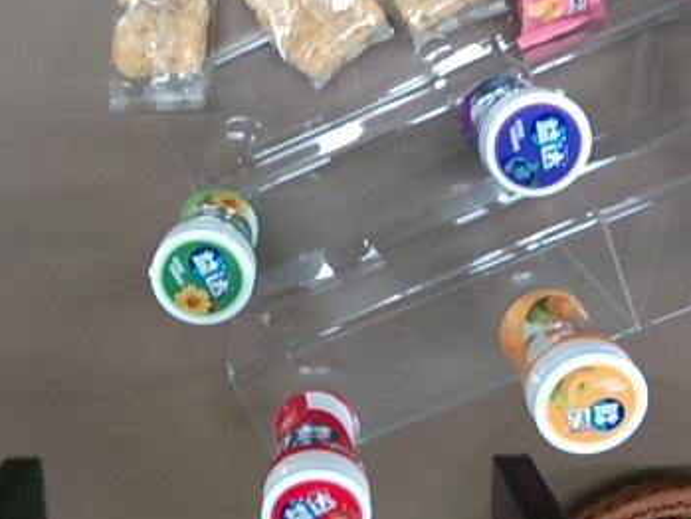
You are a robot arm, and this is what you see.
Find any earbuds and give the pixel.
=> No earbuds in view, so I can't say.
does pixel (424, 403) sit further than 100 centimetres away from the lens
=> No
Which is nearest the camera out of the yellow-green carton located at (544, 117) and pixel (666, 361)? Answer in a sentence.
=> The camera can't see the yellow-green carton from here.
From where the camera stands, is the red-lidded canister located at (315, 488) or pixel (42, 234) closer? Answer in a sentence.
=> It looks like the red-lidded canister located at (315, 488) is nearer.
